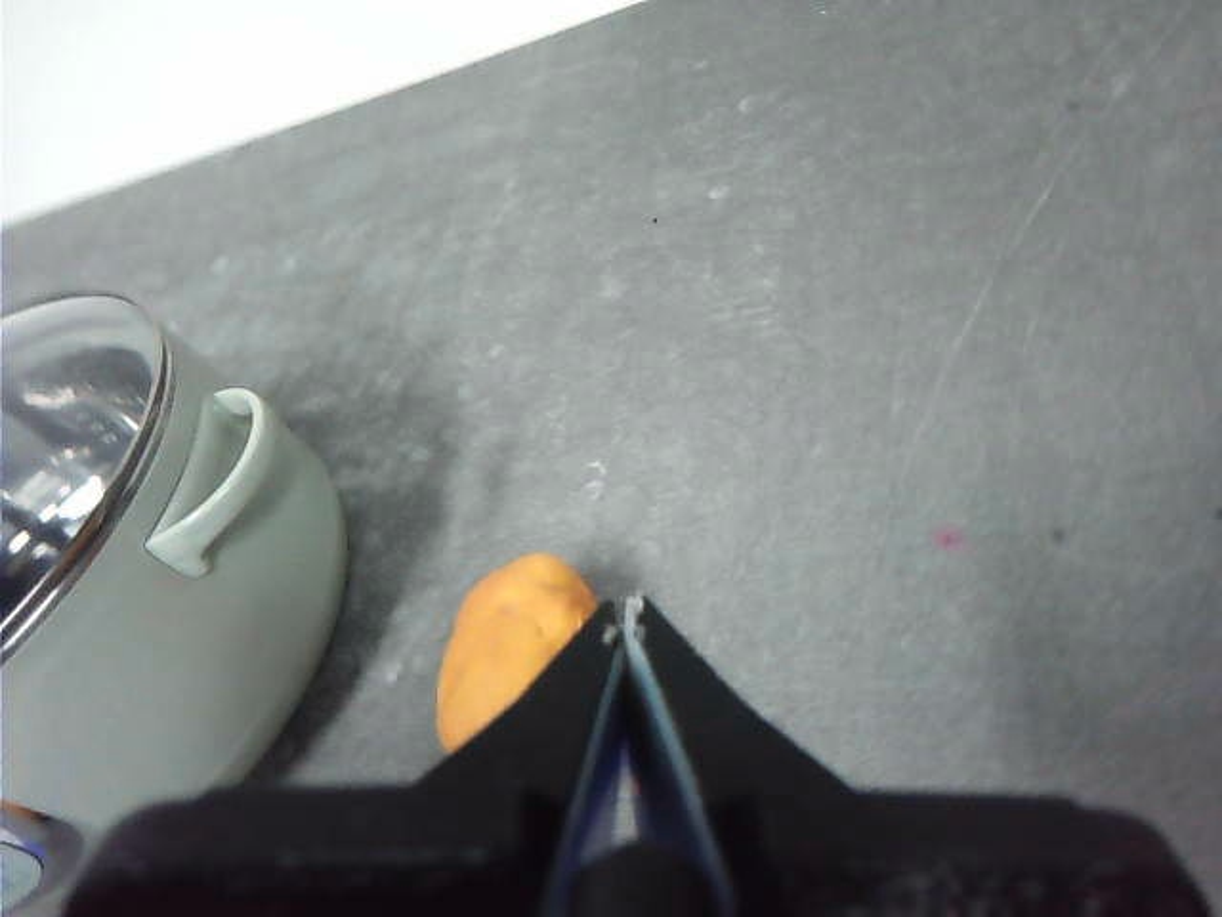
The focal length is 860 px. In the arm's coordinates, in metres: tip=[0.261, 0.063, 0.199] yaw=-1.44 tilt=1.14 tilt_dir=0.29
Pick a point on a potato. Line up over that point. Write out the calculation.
Potato: pixel (506, 640)
Going straight down, the gripper lands: below the image
Error right in the image ≈ -0.085 m
Error up in the image ≈ 0.083 m
Image right, in the arm's axes = (cos(yaw), sin(yaw)) = (cos(-1.44), sin(-1.44)) = (0.130, -0.991)
Image up, in the arm's axes = (-sin(yaw), cos(yaw)) = (0.991, 0.130)
Move = error right × image right + error up × image up = -0.085 × (0.130, -0.991) + 0.083 × (0.991, 0.130) = (0.071, 0.095) m
Target = tip + move = (0.261, 0.063) + (0.071, 0.095) = (0.332, 0.158) m
Distance to move = √(0.071² + 0.095²) = 0.119 m
Lined up before the move (within 0.02 m)? 0.119 ≥ 0.02, so no
